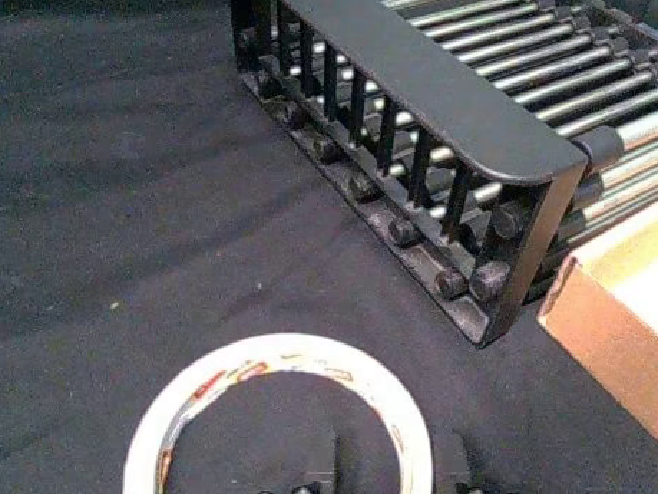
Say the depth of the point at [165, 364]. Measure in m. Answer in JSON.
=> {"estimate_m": 0.204}
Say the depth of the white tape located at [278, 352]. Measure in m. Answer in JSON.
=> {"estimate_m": 0.199}
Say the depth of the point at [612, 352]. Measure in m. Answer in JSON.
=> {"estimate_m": 0.188}
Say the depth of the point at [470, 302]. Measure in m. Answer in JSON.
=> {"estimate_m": 0.216}
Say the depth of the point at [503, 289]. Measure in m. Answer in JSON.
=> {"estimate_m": 0.182}
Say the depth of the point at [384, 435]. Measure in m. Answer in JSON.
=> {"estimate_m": 0.184}
